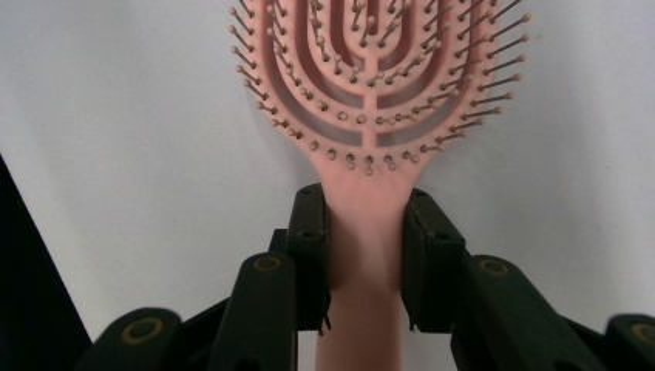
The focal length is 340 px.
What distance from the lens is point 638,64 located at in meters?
0.101

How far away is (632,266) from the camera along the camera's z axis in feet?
0.362

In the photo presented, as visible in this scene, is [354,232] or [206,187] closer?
[354,232]

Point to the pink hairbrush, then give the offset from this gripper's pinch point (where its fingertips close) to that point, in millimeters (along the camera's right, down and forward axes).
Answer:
(363, 85), offset (-1, -28, -40)

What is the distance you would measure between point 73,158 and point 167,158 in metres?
0.031

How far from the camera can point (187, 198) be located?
4.35 inches

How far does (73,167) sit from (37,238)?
0.096 feet

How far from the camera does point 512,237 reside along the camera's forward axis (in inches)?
4.32

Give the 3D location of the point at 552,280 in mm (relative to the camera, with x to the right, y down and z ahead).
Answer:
(75, 32, 112)

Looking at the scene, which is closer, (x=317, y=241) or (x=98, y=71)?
(x=317, y=241)

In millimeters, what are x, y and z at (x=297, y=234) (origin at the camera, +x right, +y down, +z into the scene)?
(-6, 10, 67)

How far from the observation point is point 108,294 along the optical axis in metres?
0.116

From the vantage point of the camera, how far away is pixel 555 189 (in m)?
0.107

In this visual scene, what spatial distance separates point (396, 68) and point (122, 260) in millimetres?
107

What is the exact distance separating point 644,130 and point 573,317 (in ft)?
0.212

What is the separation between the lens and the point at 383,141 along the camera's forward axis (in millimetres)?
73

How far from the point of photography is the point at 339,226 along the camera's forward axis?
7.5 centimetres
